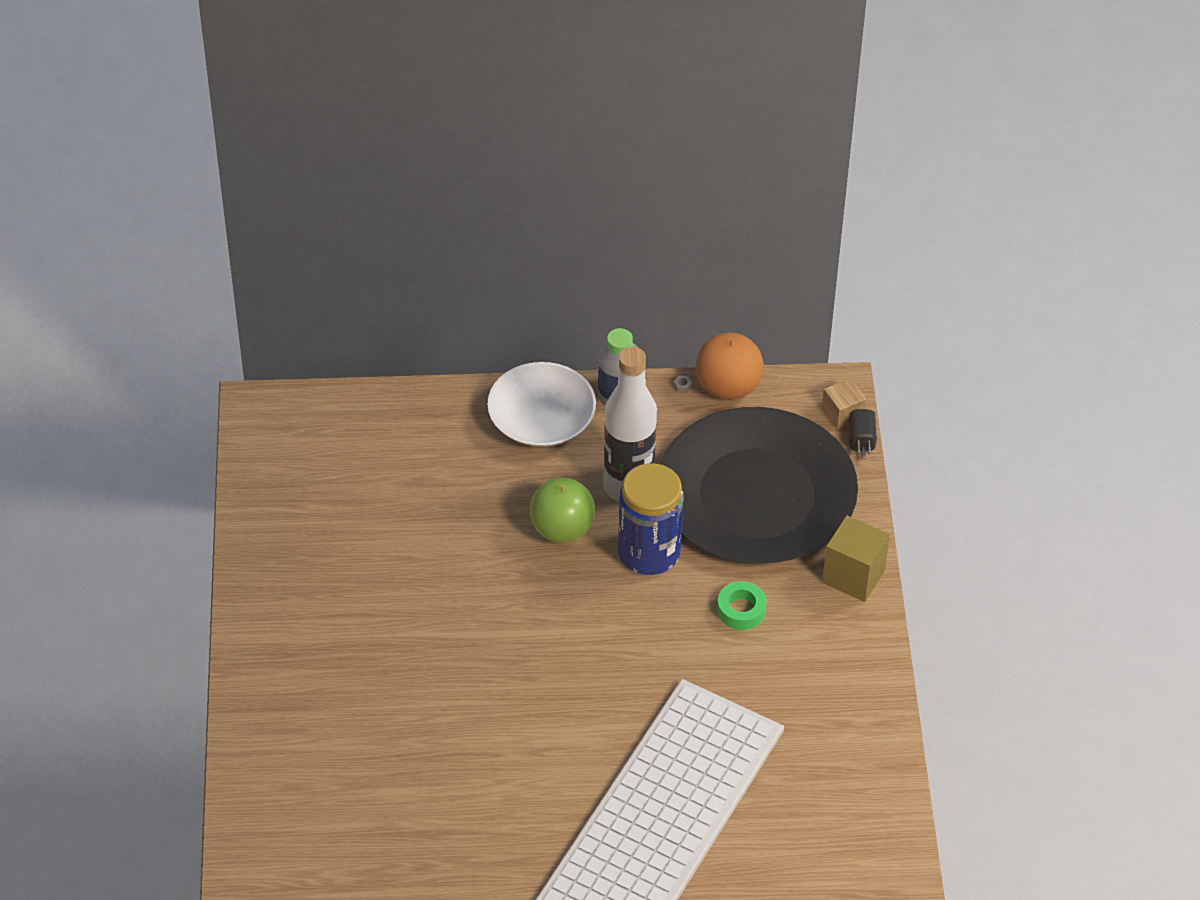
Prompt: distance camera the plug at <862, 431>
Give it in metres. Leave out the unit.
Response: 3.68

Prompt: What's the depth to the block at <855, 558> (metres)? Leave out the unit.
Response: 3.51

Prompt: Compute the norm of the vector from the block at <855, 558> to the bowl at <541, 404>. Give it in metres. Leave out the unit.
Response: 0.46

